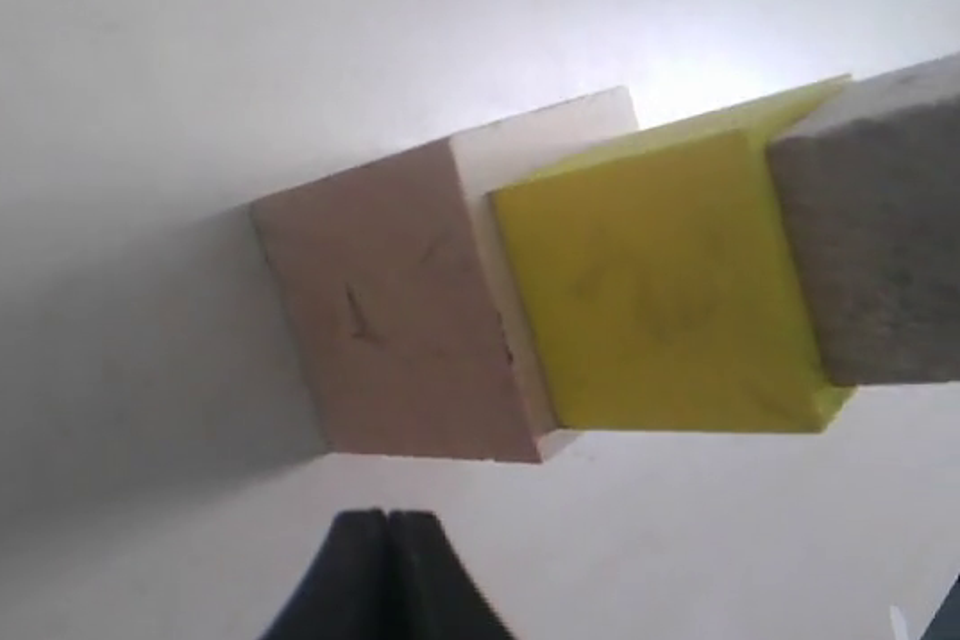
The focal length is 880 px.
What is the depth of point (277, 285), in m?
0.259
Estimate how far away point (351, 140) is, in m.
0.284
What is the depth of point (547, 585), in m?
0.333
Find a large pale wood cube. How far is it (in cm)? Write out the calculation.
Pixel: (385, 249)
Edges: (435, 141), (541, 458)
Size in the image = √((541 − 435)² + (458 − 141)²) = 334 px
Physical size ≈ 7.9 cm
Depth = focal length × physical size / size in the image = 880 × 7.9 / 334 = 20.8 cm
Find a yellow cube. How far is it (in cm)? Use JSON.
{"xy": [648, 247], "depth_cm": 18.2}
